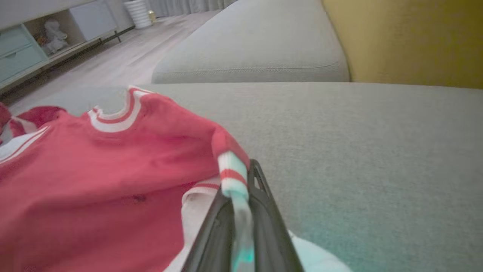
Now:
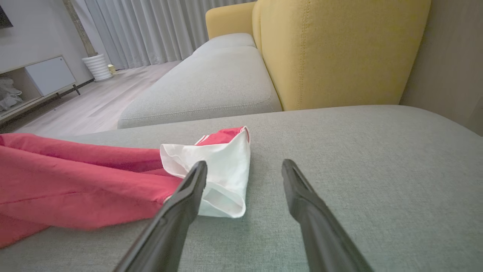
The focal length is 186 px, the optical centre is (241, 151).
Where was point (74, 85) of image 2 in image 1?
[115, 32]
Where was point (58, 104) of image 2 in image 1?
[101, 50]
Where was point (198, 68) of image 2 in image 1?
[245, 16]
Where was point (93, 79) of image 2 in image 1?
[133, 26]
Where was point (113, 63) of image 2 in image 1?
[154, 10]
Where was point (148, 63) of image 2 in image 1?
[188, 11]
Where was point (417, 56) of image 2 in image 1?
out of view
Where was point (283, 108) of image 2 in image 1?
[351, 77]
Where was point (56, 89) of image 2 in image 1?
[99, 34]
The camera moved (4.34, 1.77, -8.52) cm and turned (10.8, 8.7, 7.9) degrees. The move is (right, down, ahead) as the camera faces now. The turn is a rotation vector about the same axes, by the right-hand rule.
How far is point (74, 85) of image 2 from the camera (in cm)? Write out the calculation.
Same point in image 1: (115, 32)
Lens distortion: too large to triangulate
Estimated depth ≈ 231.0 cm
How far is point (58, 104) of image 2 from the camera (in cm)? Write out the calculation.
Same point in image 1: (101, 50)
Lens distortion: too large to triangulate
Estimated depth ≈ 217.2 cm
